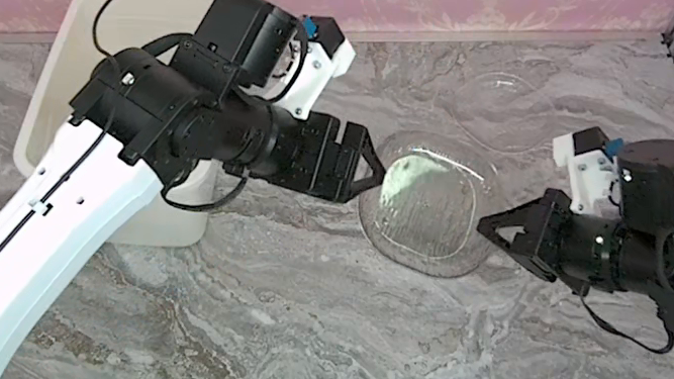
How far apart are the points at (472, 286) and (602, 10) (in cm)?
56.6
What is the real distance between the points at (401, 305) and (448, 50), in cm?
46.5
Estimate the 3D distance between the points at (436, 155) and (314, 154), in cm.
22.6
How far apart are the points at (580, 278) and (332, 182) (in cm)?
24.5
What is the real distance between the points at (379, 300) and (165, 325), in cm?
26.9
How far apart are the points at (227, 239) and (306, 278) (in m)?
0.118
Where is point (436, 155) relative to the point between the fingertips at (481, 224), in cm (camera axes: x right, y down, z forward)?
-4.1, -6.9, 2.3
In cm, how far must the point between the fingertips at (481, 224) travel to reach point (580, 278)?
11.9
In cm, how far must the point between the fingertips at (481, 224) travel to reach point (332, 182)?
22.9
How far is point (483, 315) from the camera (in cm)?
93.3
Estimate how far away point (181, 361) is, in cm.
89.8
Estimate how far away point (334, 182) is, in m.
0.600
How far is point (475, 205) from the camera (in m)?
1.036
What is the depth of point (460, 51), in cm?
122.7
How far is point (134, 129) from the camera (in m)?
0.466
